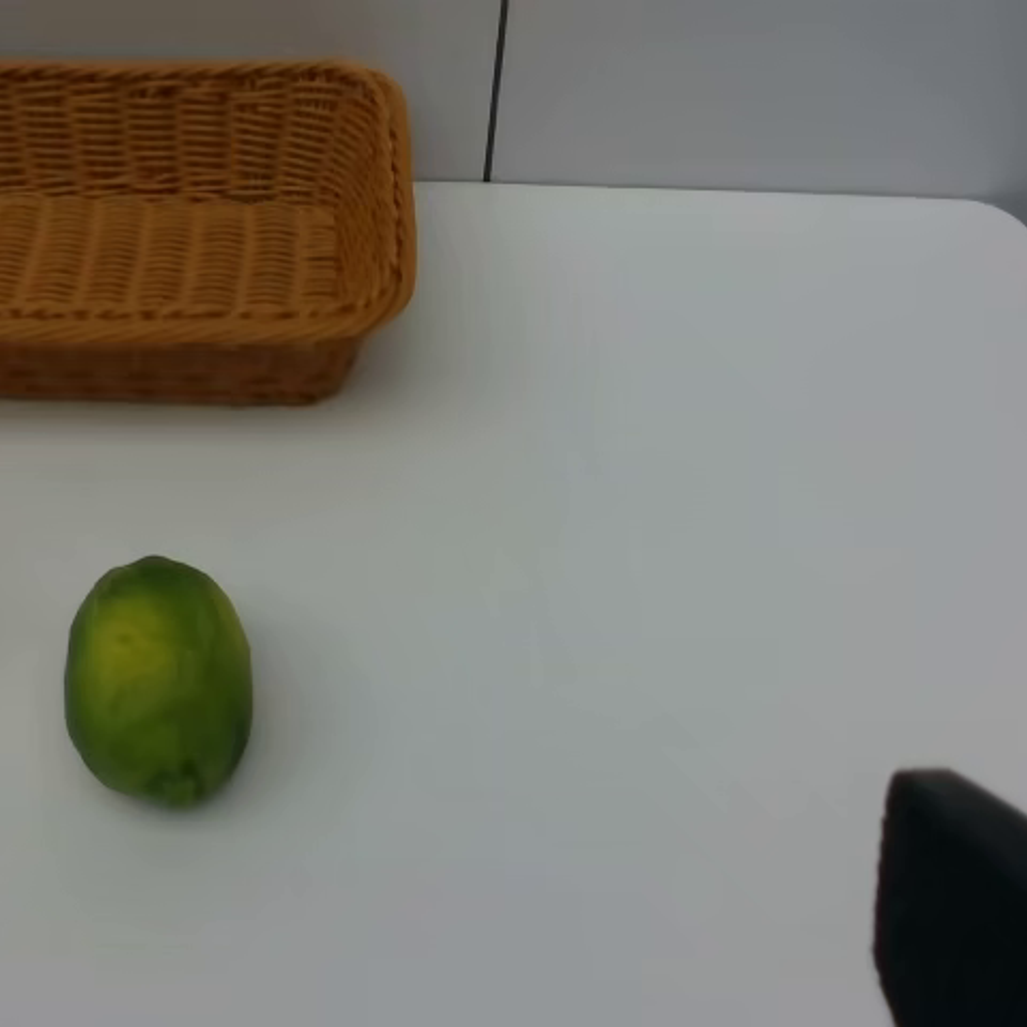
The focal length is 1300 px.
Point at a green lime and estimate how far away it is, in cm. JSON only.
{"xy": [159, 679], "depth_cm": 38.4}
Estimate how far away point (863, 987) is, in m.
0.39
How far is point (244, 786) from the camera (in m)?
0.43
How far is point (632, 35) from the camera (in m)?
0.61
